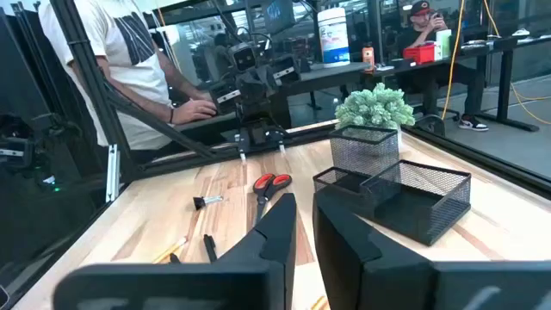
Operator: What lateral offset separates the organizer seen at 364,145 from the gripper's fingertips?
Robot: 0.119 m to the right or so.
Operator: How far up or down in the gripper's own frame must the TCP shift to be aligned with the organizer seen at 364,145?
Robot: For the arm to point straight at the organizer seen at 364,145, its up/down shift in the gripper frame is 0.084 m down.
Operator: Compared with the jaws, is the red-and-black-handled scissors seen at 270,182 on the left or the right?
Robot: Pretty sure it's left.
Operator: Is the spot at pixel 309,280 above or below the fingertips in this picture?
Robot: The spot at pixel 309,280 appears below the fingertips in the picture.
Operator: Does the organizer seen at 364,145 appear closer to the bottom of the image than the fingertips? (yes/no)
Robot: No.
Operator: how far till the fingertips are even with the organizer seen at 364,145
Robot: That'd be 0.317 m.
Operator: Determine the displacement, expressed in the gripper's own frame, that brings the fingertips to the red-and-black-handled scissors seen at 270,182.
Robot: Shift 0.032 m to the left, 0.189 m down and 0.405 m forward.
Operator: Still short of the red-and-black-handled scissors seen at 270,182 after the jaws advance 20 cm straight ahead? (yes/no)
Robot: Yes.
